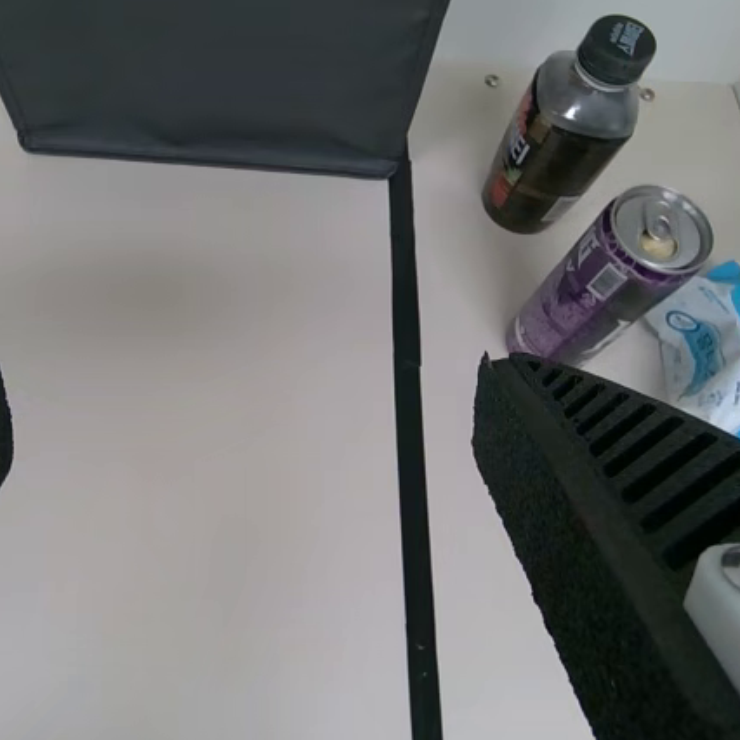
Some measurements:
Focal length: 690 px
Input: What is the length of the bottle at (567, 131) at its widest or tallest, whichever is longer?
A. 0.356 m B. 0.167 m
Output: B
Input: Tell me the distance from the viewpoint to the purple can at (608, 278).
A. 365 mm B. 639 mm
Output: A
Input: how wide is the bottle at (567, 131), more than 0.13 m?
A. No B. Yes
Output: A
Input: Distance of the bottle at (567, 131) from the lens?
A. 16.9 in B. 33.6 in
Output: A
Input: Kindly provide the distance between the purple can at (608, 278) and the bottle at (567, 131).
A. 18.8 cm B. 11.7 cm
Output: B
